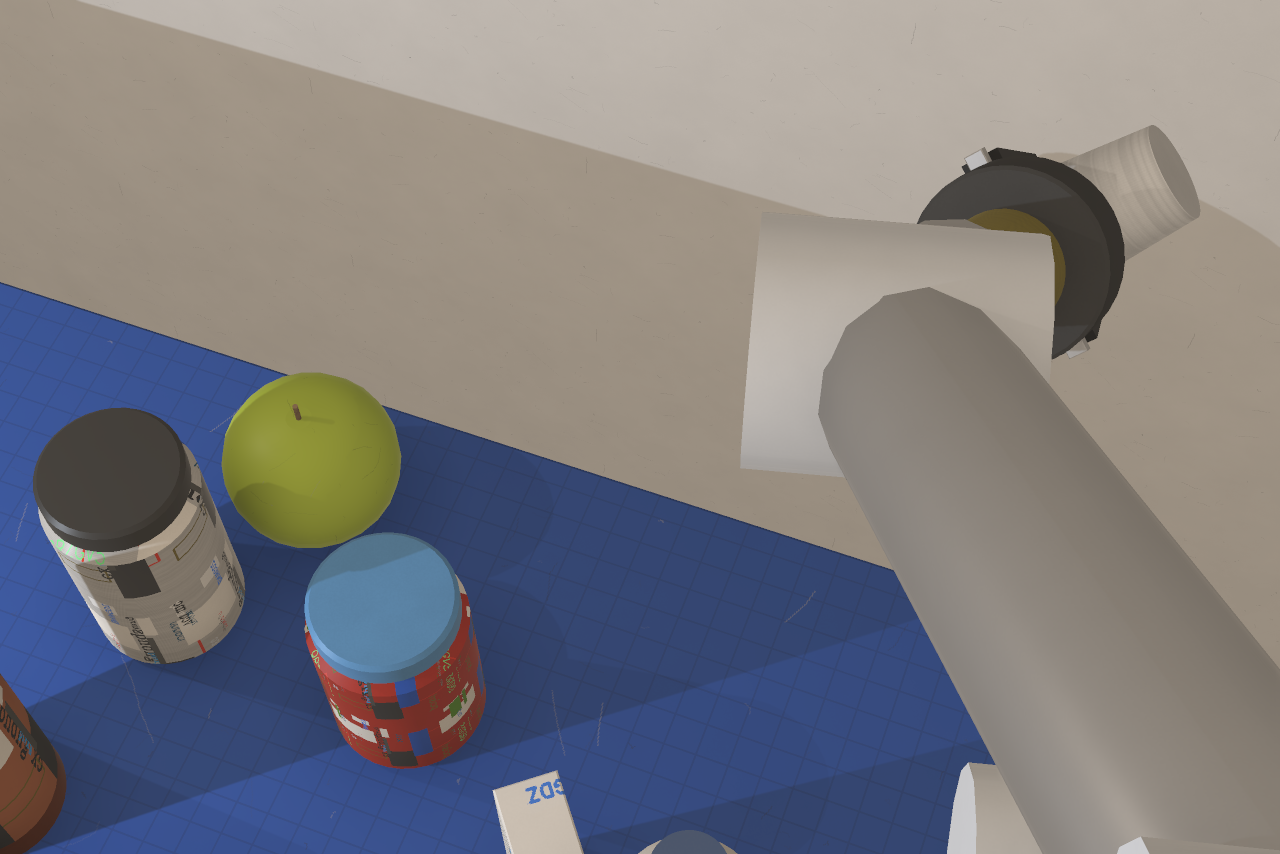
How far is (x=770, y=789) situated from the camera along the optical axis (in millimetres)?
867

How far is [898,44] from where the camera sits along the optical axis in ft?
3.657

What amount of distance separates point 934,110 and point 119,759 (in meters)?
0.597

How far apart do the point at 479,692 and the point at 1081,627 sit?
0.455m

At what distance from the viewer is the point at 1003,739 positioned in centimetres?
45.8

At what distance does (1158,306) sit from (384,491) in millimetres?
563

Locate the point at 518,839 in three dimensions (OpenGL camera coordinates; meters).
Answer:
(-0.048, -0.163, -0.766)

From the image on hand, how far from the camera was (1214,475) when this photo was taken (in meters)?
1.355

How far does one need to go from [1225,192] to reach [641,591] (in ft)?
1.463

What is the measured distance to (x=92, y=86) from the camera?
146.6 centimetres

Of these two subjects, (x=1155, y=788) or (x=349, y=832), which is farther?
(x=349, y=832)

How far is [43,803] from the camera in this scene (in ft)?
2.775

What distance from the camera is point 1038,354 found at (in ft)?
2.039

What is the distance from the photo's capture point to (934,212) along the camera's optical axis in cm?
80.4

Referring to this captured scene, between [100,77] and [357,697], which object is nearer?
[357,697]

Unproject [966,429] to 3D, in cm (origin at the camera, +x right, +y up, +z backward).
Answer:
(9.1, -0.1, -53.9)

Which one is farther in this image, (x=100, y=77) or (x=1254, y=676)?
(x=100, y=77)

